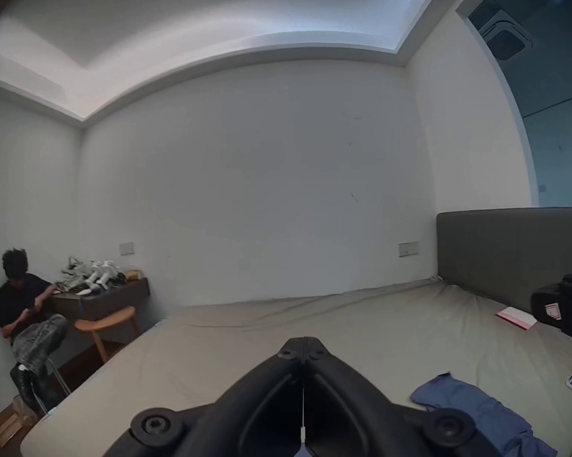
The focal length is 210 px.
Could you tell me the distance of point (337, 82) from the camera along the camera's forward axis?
1374mm

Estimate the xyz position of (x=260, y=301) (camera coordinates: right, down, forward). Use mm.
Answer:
(-181, 500, 1382)

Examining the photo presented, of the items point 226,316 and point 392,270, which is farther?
point 392,270

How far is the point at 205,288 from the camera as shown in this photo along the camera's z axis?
1.41 m

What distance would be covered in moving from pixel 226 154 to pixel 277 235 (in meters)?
0.68

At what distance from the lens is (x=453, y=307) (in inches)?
31.94

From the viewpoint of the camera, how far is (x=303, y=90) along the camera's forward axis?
1385 millimetres

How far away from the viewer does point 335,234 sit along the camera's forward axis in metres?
1.38

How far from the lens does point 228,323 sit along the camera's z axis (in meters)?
1.08

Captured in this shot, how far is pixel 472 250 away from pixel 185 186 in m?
1.96

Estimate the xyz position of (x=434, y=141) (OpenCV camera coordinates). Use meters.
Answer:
(1.103, -0.693, 1.251)

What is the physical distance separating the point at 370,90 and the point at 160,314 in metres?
2.46

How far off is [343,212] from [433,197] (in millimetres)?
748

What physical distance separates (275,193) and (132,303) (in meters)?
1.30

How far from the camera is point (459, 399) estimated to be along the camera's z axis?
0.30 metres

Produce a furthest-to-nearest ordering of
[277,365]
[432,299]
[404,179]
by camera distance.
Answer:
[404,179] → [432,299] → [277,365]

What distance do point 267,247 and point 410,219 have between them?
1049 mm

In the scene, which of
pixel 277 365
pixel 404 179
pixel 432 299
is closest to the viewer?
pixel 277 365

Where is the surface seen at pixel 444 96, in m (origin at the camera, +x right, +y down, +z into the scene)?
(1.076, -0.972, 1.014)

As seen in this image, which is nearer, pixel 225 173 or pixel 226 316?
pixel 226 316

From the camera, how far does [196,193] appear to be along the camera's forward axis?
141.1 cm

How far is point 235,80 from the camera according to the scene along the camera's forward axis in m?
1.40

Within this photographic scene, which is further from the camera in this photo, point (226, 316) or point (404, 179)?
point (404, 179)
